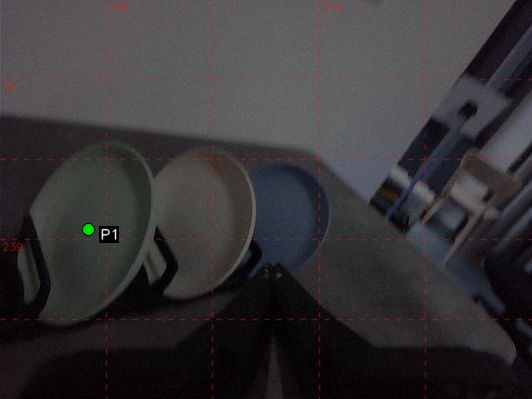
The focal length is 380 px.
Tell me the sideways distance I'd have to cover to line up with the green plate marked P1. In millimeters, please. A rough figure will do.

209 mm left

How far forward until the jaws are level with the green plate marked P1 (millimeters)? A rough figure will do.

278 mm

